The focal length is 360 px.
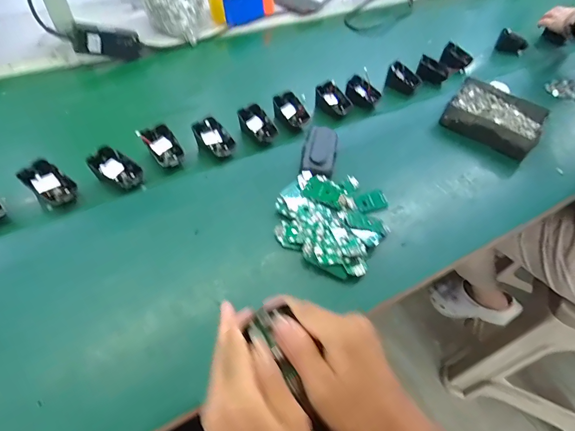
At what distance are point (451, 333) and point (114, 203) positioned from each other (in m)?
0.998

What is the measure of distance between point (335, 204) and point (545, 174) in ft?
1.304

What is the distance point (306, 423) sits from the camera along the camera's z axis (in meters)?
0.247

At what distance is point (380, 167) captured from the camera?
0.548m

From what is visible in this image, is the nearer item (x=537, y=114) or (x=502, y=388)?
(x=537, y=114)

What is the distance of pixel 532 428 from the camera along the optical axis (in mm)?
992

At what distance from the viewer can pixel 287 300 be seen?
28.9 centimetres

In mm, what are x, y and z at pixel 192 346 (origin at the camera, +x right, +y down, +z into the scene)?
(-104, 143, 389)

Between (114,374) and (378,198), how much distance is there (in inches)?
15.75

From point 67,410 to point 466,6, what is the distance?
4.231ft

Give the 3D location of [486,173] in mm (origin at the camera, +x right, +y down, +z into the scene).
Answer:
(334, -70, 597)

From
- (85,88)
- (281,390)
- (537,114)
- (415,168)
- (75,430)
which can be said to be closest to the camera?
(281,390)

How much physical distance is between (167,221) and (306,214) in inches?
8.31

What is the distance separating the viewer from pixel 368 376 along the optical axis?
24.7cm

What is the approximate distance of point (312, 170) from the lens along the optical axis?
53.6cm

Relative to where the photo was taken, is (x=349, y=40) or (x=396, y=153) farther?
(x=349, y=40)

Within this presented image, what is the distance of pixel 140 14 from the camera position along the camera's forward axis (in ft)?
3.007

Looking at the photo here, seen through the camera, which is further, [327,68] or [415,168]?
[327,68]

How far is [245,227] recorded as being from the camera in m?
0.542

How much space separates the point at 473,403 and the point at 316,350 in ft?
3.315

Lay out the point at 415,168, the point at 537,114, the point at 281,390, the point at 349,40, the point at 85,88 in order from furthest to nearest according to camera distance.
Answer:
1. the point at 349,40
2. the point at 85,88
3. the point at 537,114
4. the point at 415,168
5. the point at 281,390

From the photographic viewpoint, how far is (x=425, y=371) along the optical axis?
1077 millimetres

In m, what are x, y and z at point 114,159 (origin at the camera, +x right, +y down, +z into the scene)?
(-0.252, -0.082, 0.518)
